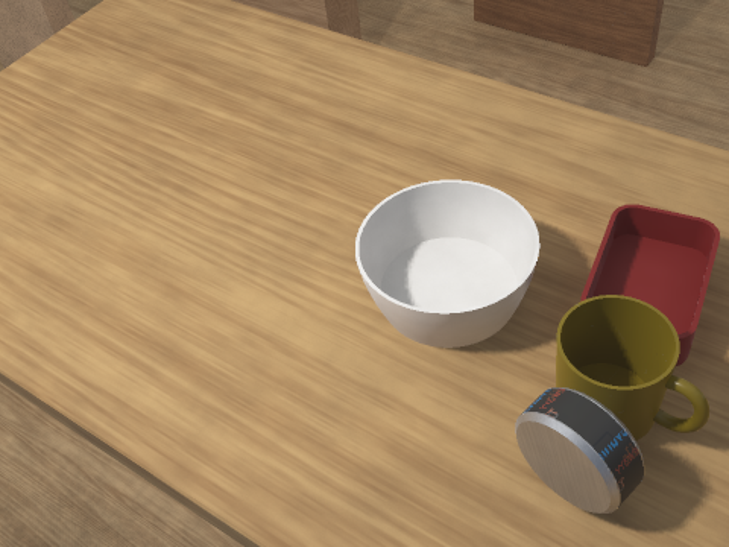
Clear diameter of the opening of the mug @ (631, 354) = 8cm
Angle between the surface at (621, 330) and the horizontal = 87 degrees
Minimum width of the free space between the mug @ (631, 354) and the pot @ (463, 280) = 5cm
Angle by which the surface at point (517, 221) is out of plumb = 10 degrees
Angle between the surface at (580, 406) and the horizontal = 8 degrees
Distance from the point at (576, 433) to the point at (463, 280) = 22cm
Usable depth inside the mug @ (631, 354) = 7cm
